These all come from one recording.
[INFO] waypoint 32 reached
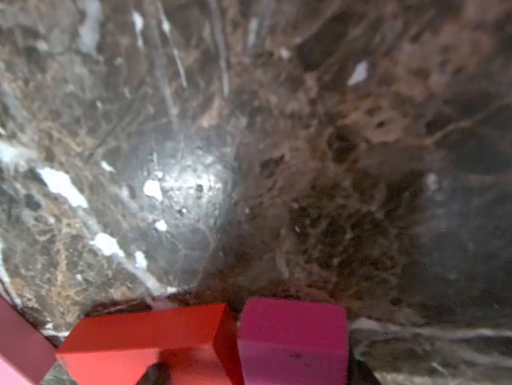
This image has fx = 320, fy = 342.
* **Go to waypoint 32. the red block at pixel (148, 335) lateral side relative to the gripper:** left
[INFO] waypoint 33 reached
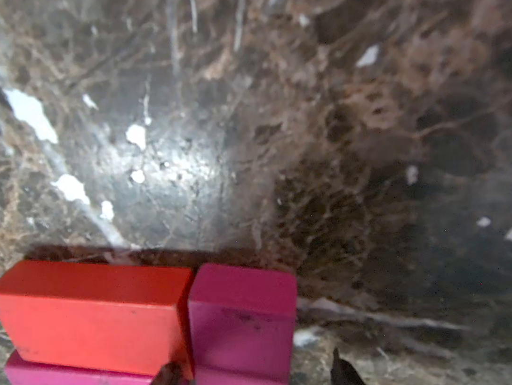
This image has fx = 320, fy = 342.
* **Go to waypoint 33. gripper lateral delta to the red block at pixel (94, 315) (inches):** 2 to the left
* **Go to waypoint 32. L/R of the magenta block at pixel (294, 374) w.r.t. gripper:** right
